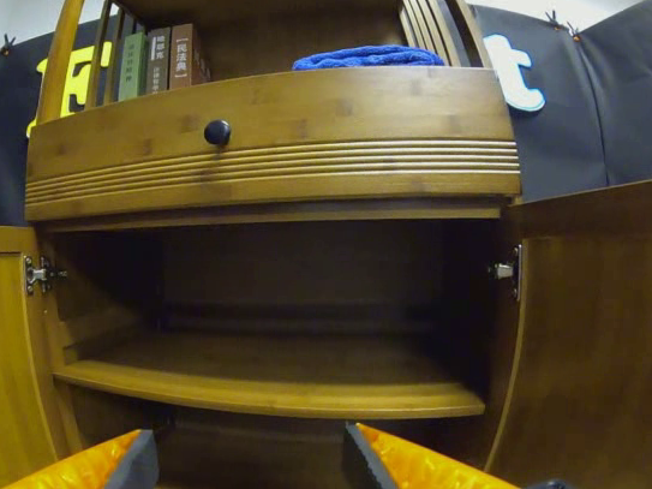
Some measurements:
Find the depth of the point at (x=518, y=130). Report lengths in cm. around 88.4 centimetres
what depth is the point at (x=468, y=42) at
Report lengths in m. around 0.378 metres
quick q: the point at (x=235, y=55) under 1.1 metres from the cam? yes
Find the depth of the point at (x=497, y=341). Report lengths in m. around 0.358 metres
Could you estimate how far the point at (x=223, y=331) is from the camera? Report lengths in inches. around 28.3 inches
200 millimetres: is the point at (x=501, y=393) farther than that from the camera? yes
